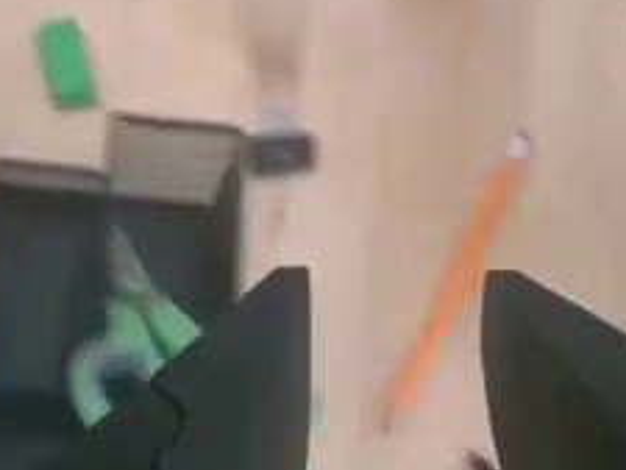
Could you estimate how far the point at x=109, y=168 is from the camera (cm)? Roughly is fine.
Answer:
Its depth is about 45 cm.
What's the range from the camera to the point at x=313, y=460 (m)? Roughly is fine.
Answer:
I'd say 0.43 m.
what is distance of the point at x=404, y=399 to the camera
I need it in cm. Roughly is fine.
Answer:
The camera is 45 cm from the point at x=404, y=399.
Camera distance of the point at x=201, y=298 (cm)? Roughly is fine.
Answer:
About 44 cm.
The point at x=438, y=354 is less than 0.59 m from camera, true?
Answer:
yes
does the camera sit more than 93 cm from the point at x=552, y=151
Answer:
no
